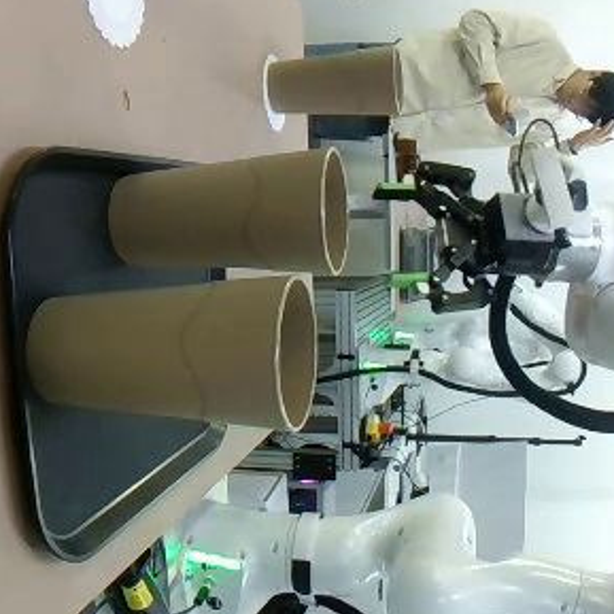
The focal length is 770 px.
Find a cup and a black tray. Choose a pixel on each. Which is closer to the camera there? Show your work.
Cup: pixel (264, 211), depth ≈ 47.6 cm
Black tray: pixel (94, 466), depth ≈ 54.2 cm
Comparison: 47.6 < 54.2
Closer to the camera: cup
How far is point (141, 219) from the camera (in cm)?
51.7
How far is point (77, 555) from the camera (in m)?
0.486
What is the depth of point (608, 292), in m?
0.713
